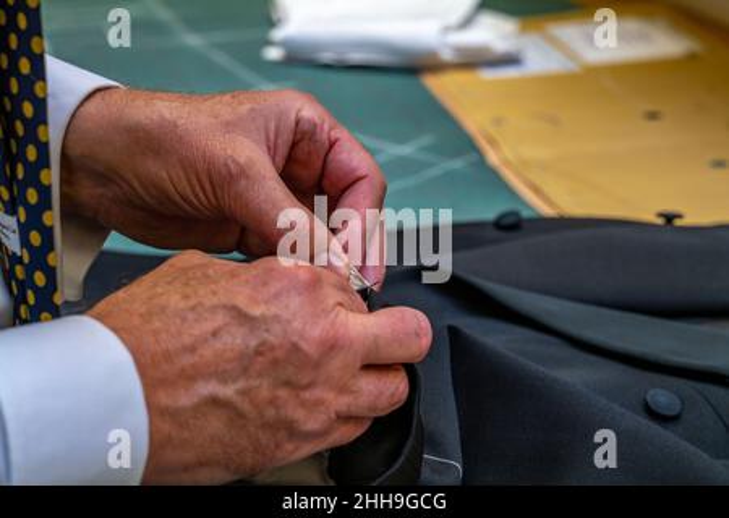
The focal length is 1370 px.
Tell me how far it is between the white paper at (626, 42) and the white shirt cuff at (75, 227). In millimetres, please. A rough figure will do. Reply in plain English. They're about 616 mm apart.
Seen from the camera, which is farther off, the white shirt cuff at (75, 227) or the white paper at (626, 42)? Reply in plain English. The more distant is the white paper.
